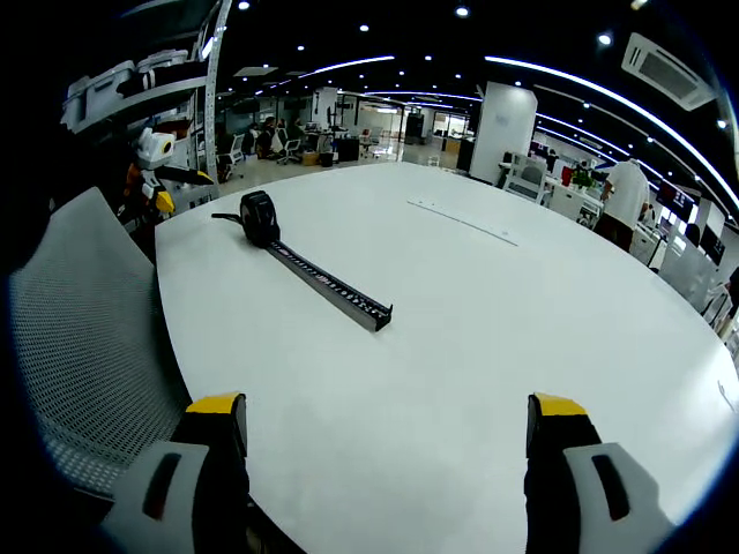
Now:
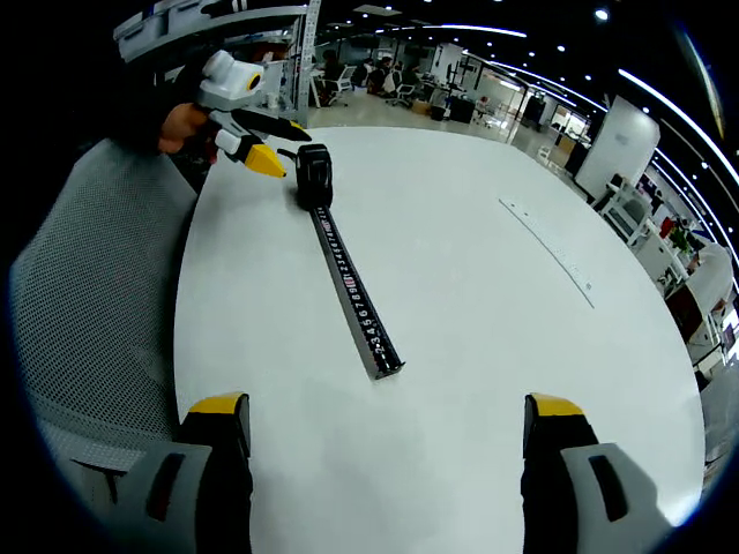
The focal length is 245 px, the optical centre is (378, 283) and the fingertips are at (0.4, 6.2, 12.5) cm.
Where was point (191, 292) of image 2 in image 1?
[178, 323]
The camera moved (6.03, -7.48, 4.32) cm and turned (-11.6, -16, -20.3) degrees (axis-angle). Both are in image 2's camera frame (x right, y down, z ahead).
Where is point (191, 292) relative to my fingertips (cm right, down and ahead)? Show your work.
Same point in image 1: (178, 323)
Lens distortion: significant, but it mostly cancels in the depth
Corrected for the turn = (178, 323) rotated by (11.6, 16, 20.3) degrees = (277, 221)
Disparity in x = 277 - 191 = 86 px
Pixels from centre = 277 - 378 = -101 px
Depth = (focal length * move right - pixels from centre * move ahead) / disparity = (245 * 6.03 - (-101) * 4.32) / 86 = (1477.35 - (-436.32)) / 86 = 1913.67 / 86 = 22.3 cm
Right of the camera ~ -21.7 cm
Down from the camera ~ 1.1 cm
From the fingertips = (right, down, depth) - fingertips = (-21.7, 1.1, 22.3) - (0.4, 6.2, 12.5) = (-22.1, -5.1, 9.8) cm
If I closed now, would that point be between the fingertips? no
